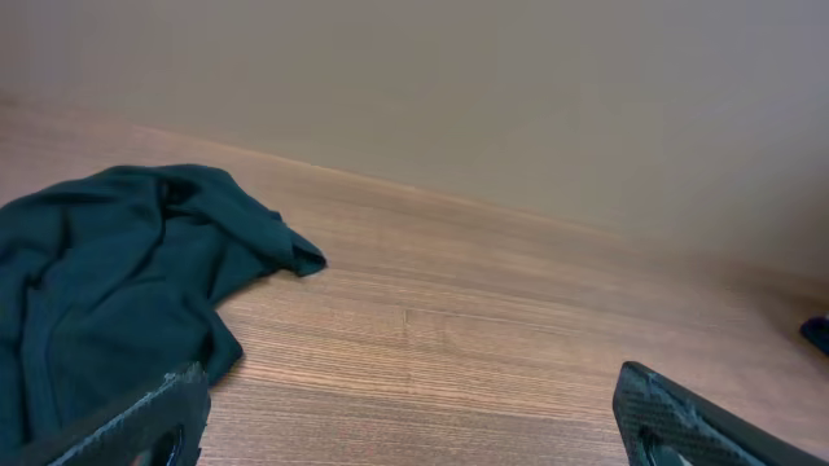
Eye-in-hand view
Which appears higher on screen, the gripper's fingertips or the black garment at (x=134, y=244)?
The black garment at (x=134, y=244).
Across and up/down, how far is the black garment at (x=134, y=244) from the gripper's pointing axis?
8.6 in left, 3.1 in down.
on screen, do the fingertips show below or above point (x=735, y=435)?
Above.
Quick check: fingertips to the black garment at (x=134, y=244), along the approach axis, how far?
8.6 in.
